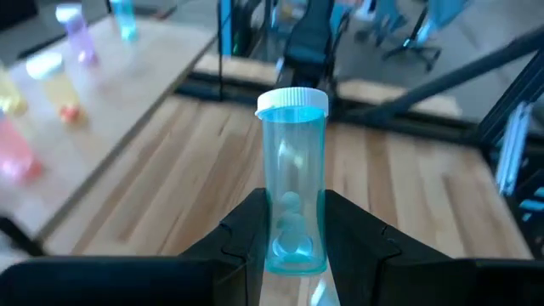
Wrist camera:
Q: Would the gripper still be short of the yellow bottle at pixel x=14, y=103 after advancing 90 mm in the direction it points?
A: Yes.
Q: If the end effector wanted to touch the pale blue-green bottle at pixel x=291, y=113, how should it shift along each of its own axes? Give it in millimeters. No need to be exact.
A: Left 4 mm / up 36 mm / forward 1 mm.
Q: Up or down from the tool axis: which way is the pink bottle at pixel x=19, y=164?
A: Down.
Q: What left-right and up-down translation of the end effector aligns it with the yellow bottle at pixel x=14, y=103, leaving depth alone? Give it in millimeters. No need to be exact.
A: Left 277 mm / up 10 mm.
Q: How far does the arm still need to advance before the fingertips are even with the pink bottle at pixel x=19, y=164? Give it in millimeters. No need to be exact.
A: Roughly 106 mm.
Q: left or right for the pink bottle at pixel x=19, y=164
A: Left.
